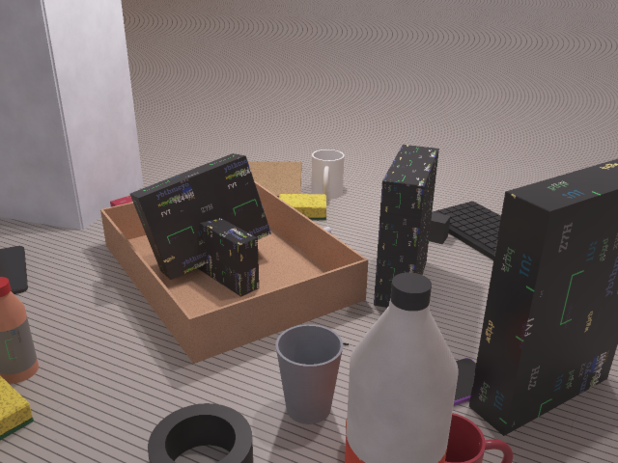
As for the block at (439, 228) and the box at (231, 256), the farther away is the block.
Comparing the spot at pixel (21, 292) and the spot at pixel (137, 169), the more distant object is the spot at pixel (137, 169).
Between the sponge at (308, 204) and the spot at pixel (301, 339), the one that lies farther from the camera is the sponge at (308, 204).
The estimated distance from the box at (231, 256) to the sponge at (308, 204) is 30.8 centimetres.
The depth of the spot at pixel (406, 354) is 47.4 centimetres.
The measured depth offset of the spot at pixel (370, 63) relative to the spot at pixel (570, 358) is 178.4 centimetres.
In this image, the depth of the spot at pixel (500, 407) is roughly 74.6 centimetres.
